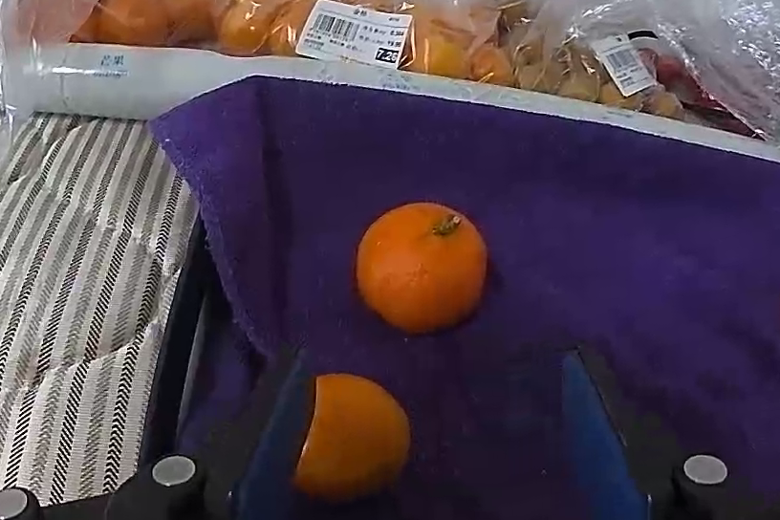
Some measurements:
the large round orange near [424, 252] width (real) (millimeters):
41
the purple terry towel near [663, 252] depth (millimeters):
247
